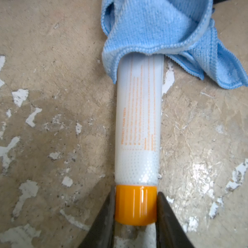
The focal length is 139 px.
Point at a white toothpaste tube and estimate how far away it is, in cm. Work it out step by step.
Position in the image: (138, 120)
Edge pixels: (115, 138), (160, 140)
Apparent size = √((160 - 115)² + (140 - 138)²) = 45 px
Actual size ≈ 3.2 cm
Distance from the camera = focal length · actual size / apparent size = 139 · 3.2 / 45 = 9.9 cm
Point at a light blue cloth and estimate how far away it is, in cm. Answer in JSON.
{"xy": [157, 27], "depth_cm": 9.9}
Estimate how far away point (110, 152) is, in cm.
11.5
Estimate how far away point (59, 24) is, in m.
0.147
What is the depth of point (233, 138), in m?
0.128
